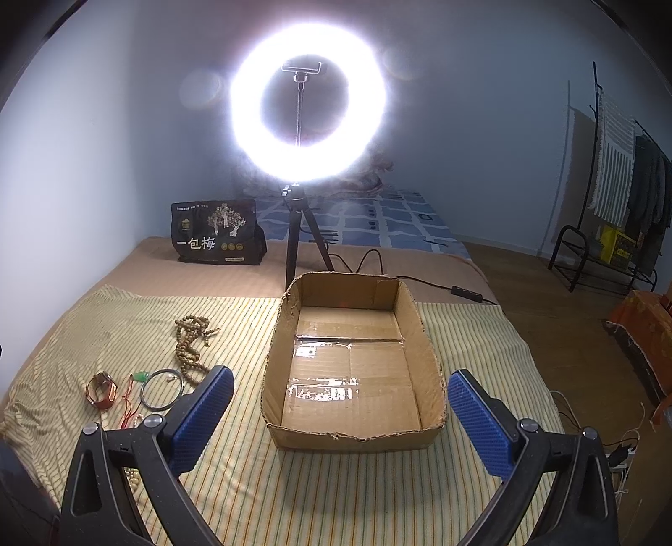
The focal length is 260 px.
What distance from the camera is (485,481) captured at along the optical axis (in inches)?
7.39

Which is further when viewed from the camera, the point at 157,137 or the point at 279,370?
the point at 157,137

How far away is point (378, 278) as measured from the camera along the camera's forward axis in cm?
41.0

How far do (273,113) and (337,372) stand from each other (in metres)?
0.432

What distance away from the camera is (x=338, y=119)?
324 mm

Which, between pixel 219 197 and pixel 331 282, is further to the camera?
pixel 219 197

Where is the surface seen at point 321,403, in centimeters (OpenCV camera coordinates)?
(-1.9, 12.8, 27.7)

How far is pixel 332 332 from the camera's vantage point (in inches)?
14.88

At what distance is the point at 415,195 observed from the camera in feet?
4.712

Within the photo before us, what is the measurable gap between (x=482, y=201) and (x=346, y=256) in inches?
58.51

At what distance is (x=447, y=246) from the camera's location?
74.9 cm

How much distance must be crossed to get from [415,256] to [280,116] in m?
0.455

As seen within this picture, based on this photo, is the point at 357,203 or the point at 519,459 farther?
the point at 357,203

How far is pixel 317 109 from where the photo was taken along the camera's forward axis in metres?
0.331

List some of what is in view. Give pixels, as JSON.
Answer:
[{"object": "clothes rack", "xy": [585, 203]}, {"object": "bead necklace", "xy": [191, 340]}, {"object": "open cardboard box", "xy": [357, 436]}]

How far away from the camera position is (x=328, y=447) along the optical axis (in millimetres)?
211

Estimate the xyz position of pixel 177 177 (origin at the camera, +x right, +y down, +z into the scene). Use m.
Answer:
(-0.591, -0.425, 0.749)

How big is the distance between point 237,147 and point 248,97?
0.894 m
